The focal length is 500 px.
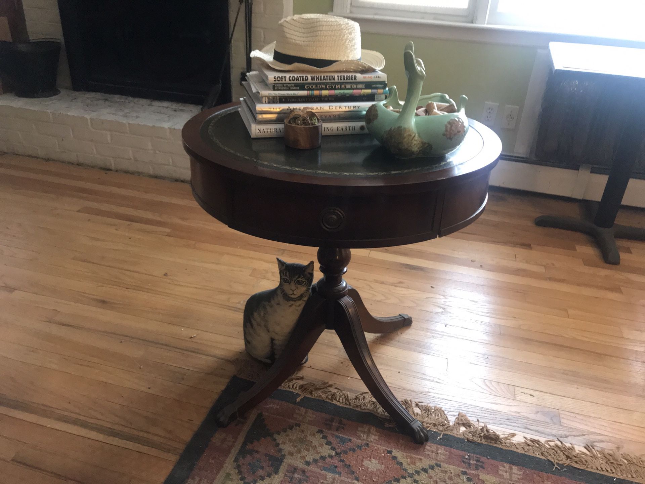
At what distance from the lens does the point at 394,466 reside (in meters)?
1.13

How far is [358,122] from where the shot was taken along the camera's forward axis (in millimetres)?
1065

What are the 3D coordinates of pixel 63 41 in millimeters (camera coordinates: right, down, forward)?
(-1438, -1114, 2783)

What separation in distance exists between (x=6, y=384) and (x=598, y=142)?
2345 mm

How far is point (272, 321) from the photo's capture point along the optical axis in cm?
127

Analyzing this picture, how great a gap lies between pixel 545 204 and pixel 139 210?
1874 millimetres

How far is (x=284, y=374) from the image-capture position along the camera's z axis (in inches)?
47.6

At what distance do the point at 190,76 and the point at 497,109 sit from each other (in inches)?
61.5

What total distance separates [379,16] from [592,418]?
1.82 metres

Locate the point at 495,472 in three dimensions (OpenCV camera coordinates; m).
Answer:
(0.39, 0.51, 1.12)

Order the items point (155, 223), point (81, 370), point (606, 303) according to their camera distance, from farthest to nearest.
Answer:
point (155, 223) > point (606, 303) > point (81, 370)

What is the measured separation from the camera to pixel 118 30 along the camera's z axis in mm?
2691

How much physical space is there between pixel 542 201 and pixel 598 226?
1.15ft

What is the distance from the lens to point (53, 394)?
1290 millimetres

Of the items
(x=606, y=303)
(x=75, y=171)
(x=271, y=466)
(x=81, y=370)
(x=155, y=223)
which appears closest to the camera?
(x=271, y=466)

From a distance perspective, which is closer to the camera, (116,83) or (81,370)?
(81,370)

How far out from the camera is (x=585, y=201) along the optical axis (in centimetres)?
239

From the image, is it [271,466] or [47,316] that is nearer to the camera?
[271,466]

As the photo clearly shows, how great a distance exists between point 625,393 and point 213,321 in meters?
1.19

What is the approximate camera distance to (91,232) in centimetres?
204

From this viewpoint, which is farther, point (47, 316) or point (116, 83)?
point (116, 83)

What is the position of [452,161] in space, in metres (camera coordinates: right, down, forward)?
(0.24, -0.15, 0.94)

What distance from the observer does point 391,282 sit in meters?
1.78
